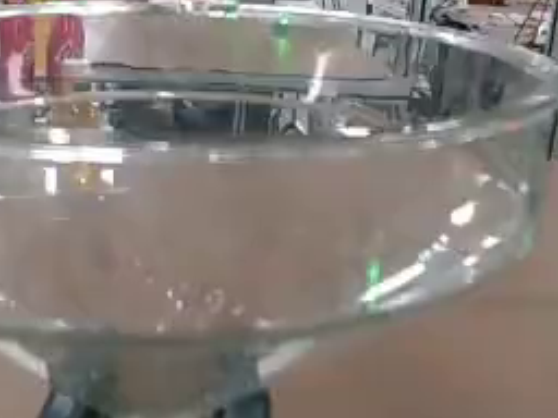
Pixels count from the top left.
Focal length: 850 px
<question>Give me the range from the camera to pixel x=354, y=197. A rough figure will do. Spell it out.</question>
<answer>nine centimetres</answer>
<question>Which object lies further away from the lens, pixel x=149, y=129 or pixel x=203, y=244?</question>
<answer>pixel x=149, y=129</answer>
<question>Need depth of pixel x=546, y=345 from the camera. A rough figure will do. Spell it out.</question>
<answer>eighty-five centimetres</answer>
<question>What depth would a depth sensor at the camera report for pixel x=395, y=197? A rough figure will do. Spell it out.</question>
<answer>ten centimetres</answer>
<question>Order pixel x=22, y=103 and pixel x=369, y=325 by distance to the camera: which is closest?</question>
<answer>pixel x=369, y=325</answer>
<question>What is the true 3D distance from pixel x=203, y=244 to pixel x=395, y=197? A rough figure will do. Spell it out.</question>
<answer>two centimetres</answer>
